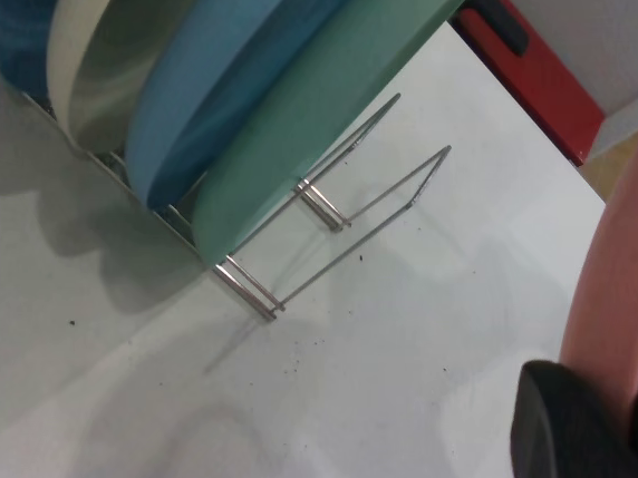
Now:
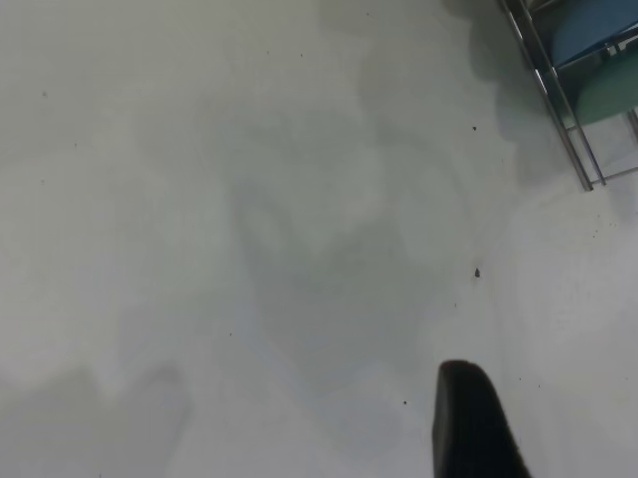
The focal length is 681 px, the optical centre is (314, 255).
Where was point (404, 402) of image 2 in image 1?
out of view
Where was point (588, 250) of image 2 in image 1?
[290, 390]
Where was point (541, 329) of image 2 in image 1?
out of view
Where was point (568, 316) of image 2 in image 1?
out of view
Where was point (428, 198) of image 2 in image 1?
[8, 452]
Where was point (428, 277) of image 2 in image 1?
out of view
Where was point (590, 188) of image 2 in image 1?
[273, 317]
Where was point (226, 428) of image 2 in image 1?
out of view
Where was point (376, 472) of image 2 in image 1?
out of view
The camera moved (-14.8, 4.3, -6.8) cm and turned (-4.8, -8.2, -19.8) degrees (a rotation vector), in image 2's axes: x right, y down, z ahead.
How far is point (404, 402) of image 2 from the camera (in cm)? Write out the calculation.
In image 1: out of view, so can't triangulate
Depth ≈ 30.9 cm
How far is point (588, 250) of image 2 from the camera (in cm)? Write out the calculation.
In image 1: (290, 390)
Lens distortion: small
Corrected for the turn = (290, 390) rotated by (4.8, 8.2, 19.8) degrees = (351, 333)
Parallax in x = 351 - 588 = -237 px
Pixels from centre = 351 - 314 = 37 px
Depth = (focal length · move right - pixels from centre · move ahead) / parallax = (681 · (-14.8) - 37 · (-6.8)) / (-237) = (-10078.8 - (-251.6)) / (-237) = -9827.2 / (-237) = 41.5 cm
